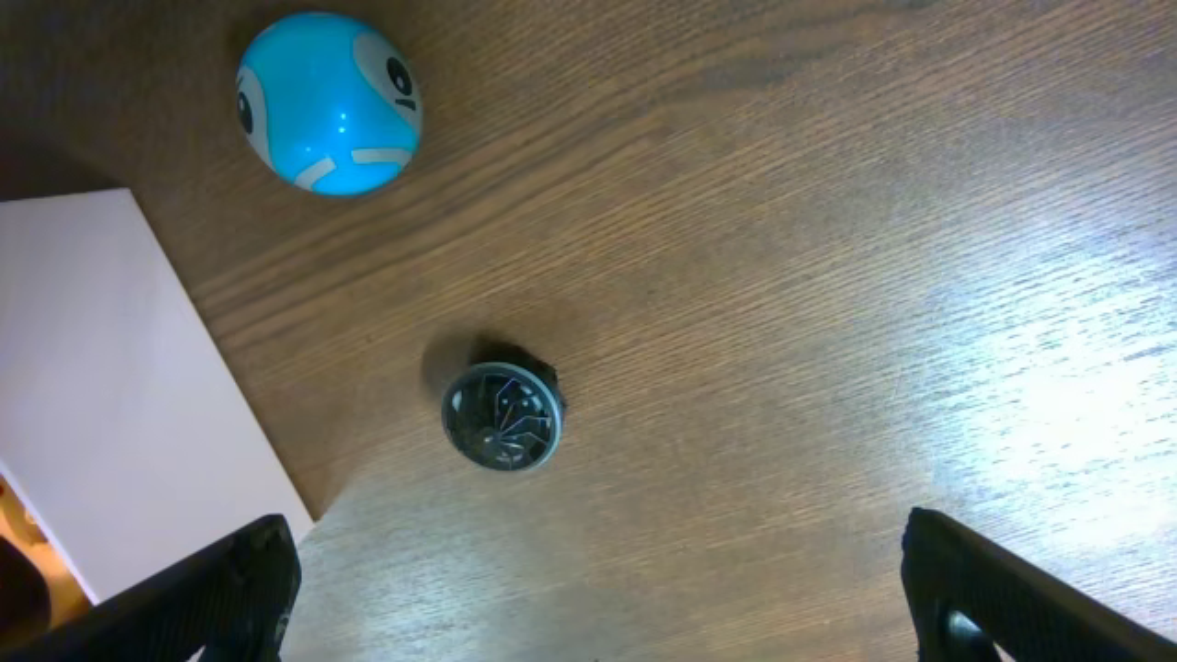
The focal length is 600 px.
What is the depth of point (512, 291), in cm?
25.8
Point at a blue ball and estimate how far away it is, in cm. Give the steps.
Location: (328, 94)
Edge pixels: (238, 103), (420, 103)
Size in pixels = 420 − 238 = 182 px
Real size ≈ 5.8 cm
Depth = focal length × real size / size in pixels = 600 × 5.8 / 182 = 19.1 cm
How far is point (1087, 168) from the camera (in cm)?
21.0
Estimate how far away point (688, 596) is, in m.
0.296
